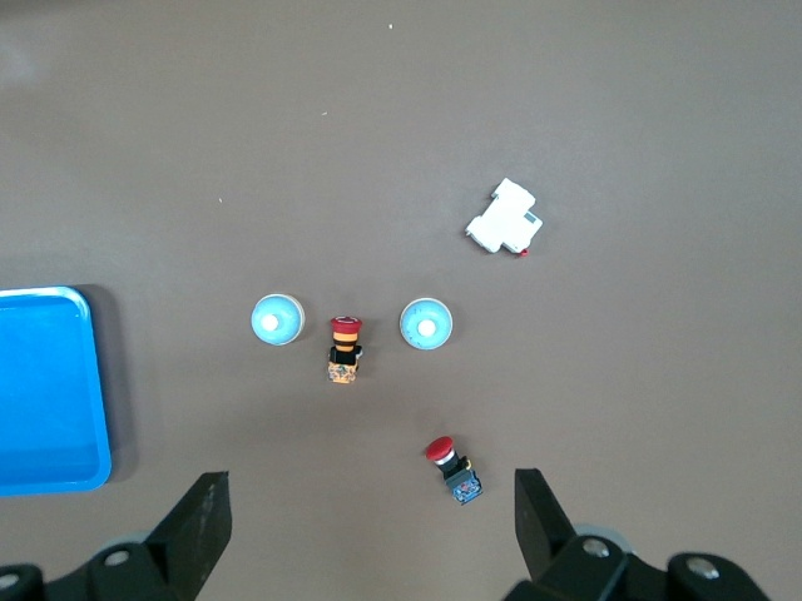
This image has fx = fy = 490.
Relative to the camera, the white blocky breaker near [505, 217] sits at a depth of 0.554 m.
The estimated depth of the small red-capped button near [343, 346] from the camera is 0.586 m.
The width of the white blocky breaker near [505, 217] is 0.063 m.
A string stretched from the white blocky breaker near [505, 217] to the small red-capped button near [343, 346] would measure 0.243 m.
